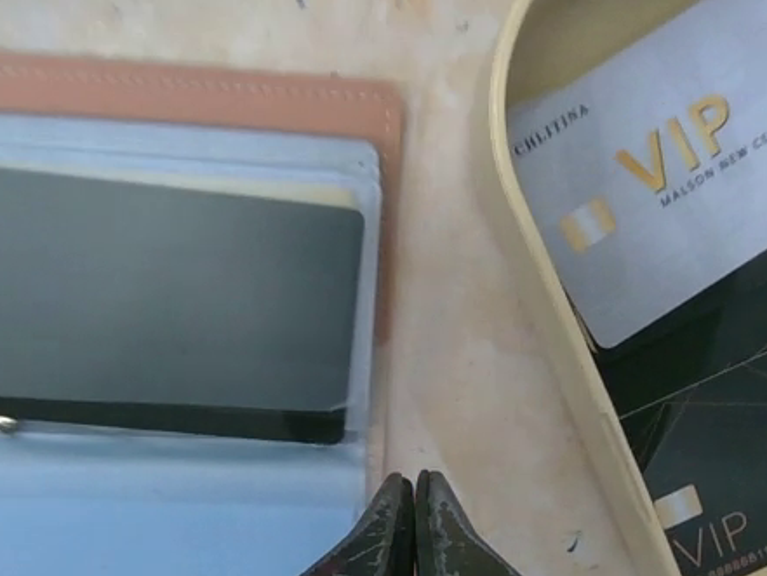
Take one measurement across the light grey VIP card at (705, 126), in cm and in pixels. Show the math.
Physical size ≈ 5.4 cm
Edge pixels: (661, 28), (763, 253)
Apparent size = √((763 - 661)² + (253 - 28)²) = 247 px
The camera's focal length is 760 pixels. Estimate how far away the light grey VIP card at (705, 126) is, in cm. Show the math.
Depth = focal length × physical size / apparent size = 760 × 5.4 / 247 = 16.6 cm
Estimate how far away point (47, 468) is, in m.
0.167
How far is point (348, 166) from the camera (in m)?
0.157
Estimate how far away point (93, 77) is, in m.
0.158
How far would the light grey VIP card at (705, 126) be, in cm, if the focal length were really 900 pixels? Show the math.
Depth = focal length × physical size / apparent size = 900 × 5.4 / 247 = 19.7 cm
